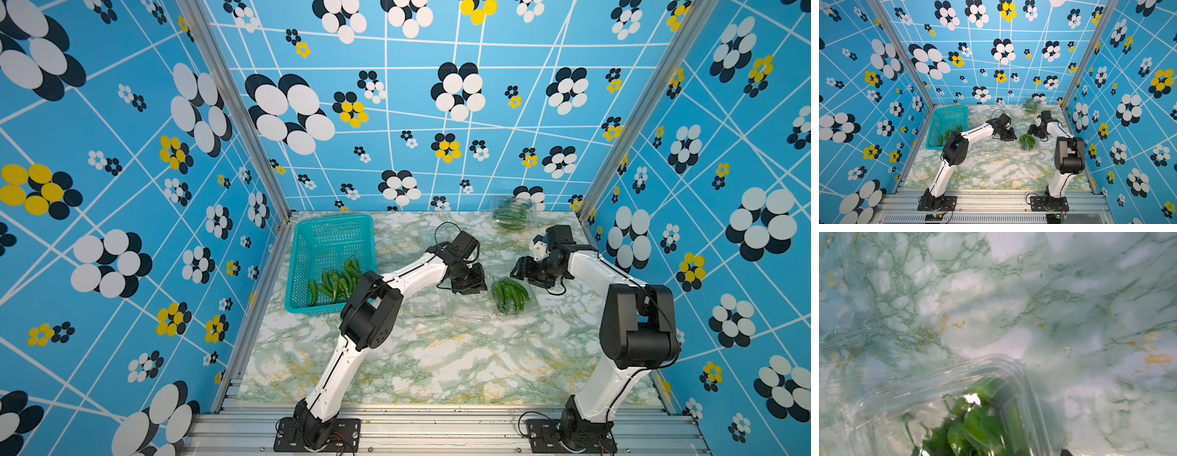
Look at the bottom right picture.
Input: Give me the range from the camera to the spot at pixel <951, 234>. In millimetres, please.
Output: 157 millimetres
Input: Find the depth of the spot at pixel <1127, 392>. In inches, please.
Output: 4.7 inches
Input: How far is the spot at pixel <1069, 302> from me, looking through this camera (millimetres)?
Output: 128 millimetres
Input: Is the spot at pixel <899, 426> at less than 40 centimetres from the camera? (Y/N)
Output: Y
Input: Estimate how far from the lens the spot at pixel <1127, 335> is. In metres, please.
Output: 0.118 metres
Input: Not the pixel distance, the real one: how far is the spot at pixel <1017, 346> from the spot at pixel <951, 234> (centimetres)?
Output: 10.3 centimetres
